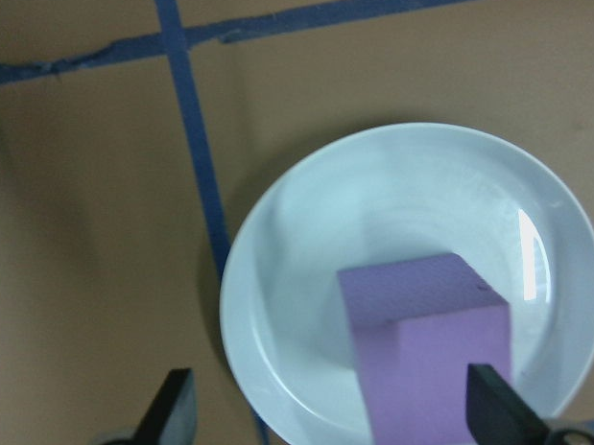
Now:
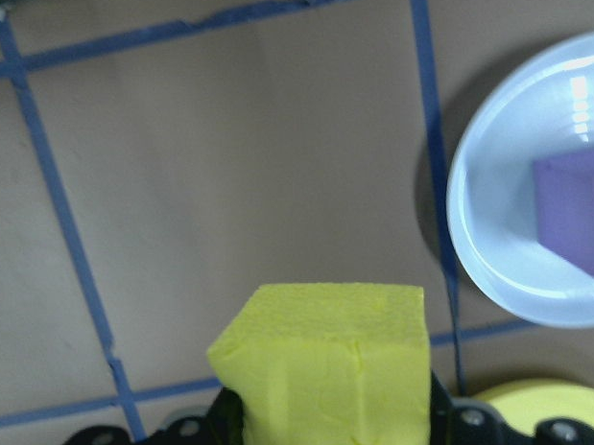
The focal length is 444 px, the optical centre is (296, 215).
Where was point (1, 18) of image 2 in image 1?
out of view
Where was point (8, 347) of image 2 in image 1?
out of view
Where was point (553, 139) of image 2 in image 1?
[364, 248]
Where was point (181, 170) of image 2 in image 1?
out of view
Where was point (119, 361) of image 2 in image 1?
out of view
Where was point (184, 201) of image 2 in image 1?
out of view
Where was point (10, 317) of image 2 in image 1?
out of view
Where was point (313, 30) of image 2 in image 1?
[68, 105]
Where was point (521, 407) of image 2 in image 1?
out of view
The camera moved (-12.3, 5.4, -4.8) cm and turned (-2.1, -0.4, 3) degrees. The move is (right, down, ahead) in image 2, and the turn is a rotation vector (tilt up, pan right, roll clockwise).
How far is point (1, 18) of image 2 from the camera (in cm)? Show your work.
In image 1: out of view, so can't triangulate
Depth ≈ 25.9 cm
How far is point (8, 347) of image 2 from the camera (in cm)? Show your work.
In image 1: out of view, so can't triangulate
Depth ≈ 31.5 cm
